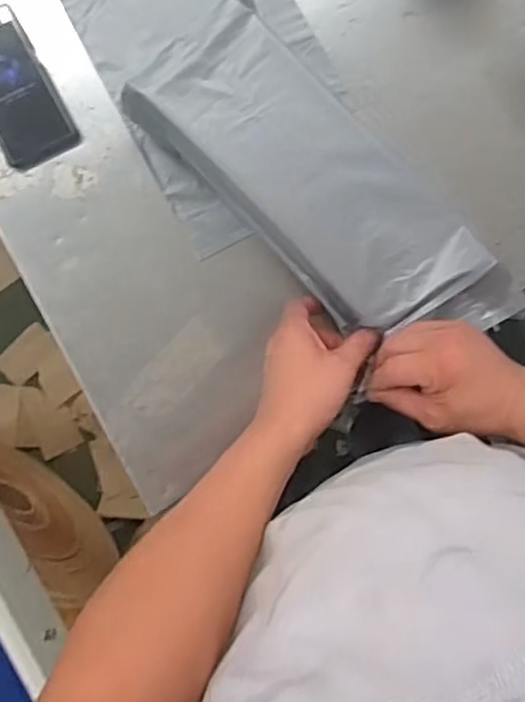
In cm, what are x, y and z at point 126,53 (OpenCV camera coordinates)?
(-14.7, -32.2, 64.9)

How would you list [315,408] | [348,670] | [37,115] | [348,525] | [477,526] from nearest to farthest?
[348,670]
[477,526]
[348,525]
[315,408]
[37,115]

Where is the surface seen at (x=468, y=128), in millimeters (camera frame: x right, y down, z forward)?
(222, -239, 646)

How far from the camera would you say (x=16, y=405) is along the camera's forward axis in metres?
1.474

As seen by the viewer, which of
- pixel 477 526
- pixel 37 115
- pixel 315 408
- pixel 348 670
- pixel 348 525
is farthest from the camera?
pixel 37 115

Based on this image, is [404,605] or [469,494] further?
[469,494]

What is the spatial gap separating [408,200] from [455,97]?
17.5cm

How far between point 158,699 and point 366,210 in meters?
0.390

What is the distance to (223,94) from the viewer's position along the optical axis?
1.849 feet

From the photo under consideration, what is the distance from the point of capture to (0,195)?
2.141 ft

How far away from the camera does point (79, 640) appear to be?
17.12 inches

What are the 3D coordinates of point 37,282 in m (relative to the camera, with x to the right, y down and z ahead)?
(-0.229, -0.075, 0.660)

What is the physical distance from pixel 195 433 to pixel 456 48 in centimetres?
49.7

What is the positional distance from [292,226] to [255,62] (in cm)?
15.8

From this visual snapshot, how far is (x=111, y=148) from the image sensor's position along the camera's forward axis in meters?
0.654

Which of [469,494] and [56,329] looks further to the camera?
[56,329]

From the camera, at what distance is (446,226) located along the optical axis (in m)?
0.565

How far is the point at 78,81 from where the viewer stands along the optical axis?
0.645m

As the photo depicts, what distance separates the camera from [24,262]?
25.99 inches

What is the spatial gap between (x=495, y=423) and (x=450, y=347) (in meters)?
0.070

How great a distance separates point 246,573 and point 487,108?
50.8 centimetres

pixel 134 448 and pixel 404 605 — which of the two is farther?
pixel 134 448

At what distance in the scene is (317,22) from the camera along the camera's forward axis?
648 mm
